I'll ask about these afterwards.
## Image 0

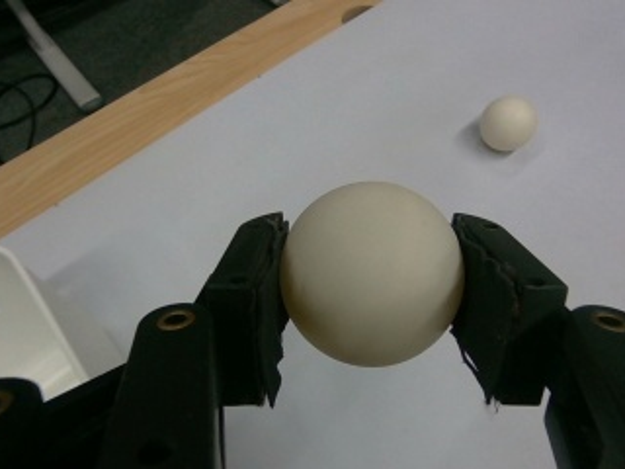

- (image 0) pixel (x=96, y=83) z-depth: 137 cm
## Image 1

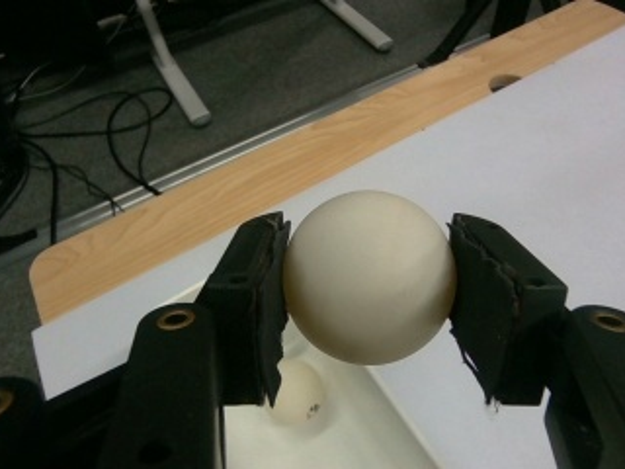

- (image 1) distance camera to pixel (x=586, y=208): 37 cm
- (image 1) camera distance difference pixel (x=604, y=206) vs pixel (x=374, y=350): 28 cm
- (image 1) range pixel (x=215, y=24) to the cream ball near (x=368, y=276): 195 cm
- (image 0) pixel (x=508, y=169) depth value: 31 cm
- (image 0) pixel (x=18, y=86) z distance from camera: 138 cm
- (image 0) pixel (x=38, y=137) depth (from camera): 127 cm
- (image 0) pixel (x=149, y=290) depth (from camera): 28 cm
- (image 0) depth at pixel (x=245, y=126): 36 cm
